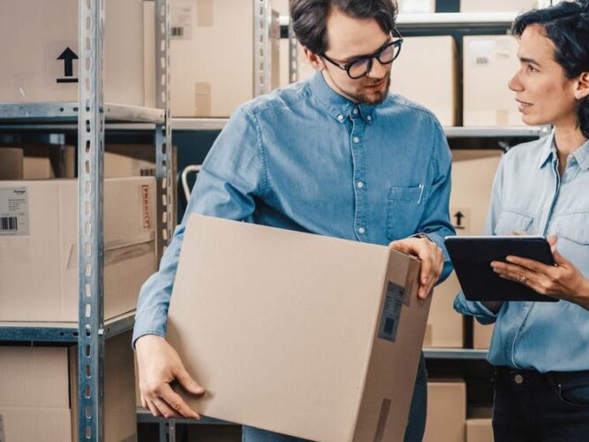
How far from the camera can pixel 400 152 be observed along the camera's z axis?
141 cm

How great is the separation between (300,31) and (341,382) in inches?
21.2

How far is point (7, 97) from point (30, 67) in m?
0.08

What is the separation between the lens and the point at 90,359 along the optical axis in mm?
1907

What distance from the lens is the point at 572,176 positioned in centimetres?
164

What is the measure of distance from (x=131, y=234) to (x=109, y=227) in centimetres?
12

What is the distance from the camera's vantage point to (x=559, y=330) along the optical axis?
5.11 feet

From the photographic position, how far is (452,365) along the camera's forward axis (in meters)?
3.45

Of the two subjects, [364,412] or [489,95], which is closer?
[364,412]

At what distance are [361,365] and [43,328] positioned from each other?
1006mm

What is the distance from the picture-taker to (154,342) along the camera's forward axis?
1.22 metres

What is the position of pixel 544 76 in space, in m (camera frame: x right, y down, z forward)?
(0.47, -0.27, 1.70)

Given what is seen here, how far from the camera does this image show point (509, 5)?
3085mm

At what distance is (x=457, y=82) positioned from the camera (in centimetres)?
327

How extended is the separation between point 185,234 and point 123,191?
81 cm

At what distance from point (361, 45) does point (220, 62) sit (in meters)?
1.73

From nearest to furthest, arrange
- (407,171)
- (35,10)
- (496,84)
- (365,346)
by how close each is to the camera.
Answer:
(365,346) → (407,171) → (35,10) → (496,84)

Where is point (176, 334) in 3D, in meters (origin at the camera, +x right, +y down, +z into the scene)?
(-0.16, 0.15, 1.25)

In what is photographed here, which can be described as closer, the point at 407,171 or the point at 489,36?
the point at 407,171

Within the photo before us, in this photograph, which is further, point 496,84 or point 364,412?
point 496,84

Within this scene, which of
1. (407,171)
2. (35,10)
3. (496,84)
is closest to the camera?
(407,171)

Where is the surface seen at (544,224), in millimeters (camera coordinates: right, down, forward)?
(454, 6, 1631)

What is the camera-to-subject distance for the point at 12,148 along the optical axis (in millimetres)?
2259
